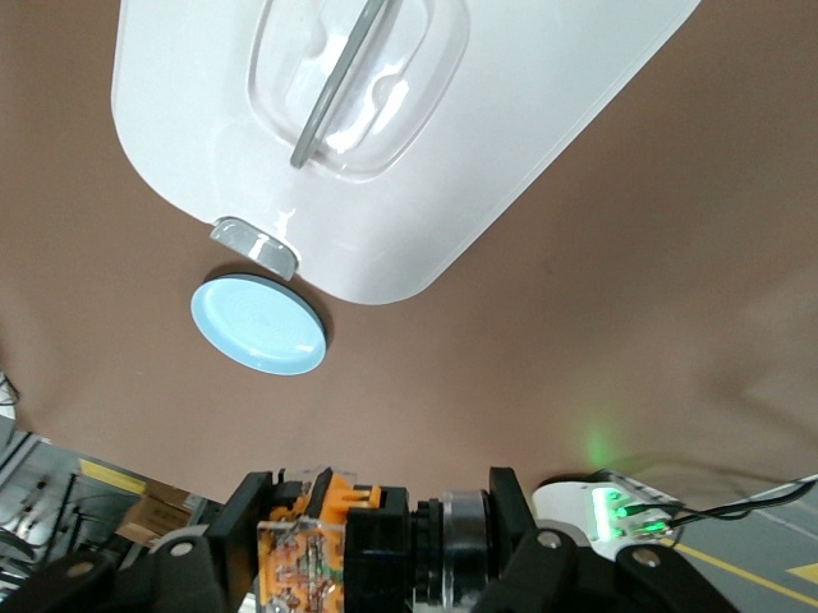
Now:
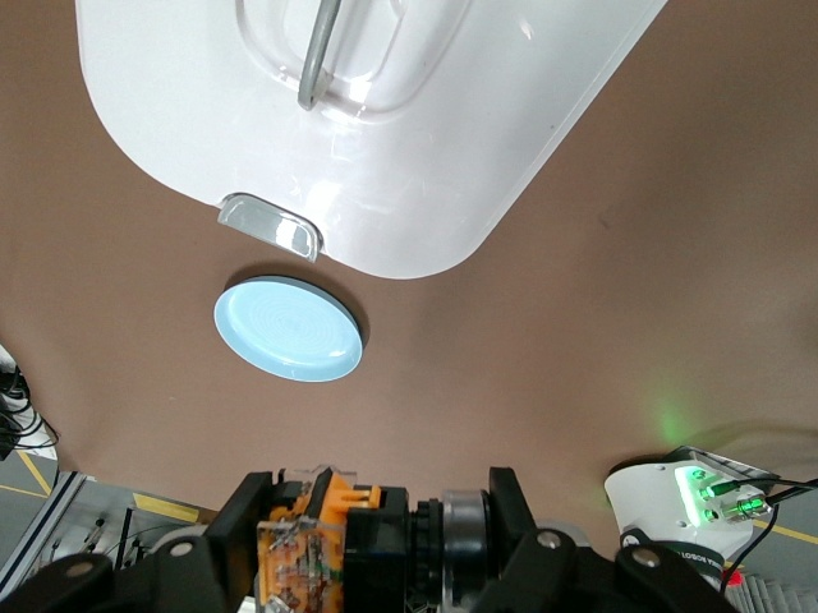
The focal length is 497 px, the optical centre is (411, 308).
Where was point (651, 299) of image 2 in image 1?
[584, 338]
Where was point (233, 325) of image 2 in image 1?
[208, 314]
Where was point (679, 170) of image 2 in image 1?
[614, 234]
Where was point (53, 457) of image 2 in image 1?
[10, 416]
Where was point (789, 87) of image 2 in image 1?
[703, 182]
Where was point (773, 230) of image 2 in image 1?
[688, 294]
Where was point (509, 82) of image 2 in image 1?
[460, 168]
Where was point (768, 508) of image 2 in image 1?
[668, 531]
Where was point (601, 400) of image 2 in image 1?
[536, 420]
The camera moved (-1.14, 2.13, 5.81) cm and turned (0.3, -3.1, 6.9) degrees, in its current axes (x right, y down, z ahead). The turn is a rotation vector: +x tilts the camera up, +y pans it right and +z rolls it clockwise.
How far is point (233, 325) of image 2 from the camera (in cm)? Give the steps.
Match in image 1: (208, 314)
Lens distortion: small
Corrected for the turn = (208, 314) rotated by (-0.3, 3.1, -6.9) degrees = (241, 339)
Disparity in y = 339 - 325 = 14 px
Pixels from centre = 339 - 308 = 31 px
Depth = (focal length * move down - pixels from centre * move ahead) / disparity = (497 * 2.13 - 31 * 5.81) / 14 = (1058.61 - 180.11) / 14 = 878.5 / 14 = 62.8 cm
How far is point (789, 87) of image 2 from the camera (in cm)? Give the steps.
Match in image 1: (703, 182)
Lens distortion: small
Corrected for the turn = (703, 182) rotated by (-0.3, 3.1, -6.9) degrees = (722, 144)
Disparity in x = 722 - 789 = -67 px
Pixels from centre = 722 - 411 = 311 px
Depth = (focal length * move right - pixels from centre * move ahead) / disparity = (497 * (-1.14) - 311 * 5.81) / (-67) = (-566.58 - 1806.91) / (-67) = -2373.49 / (-67) = 35.4 cm
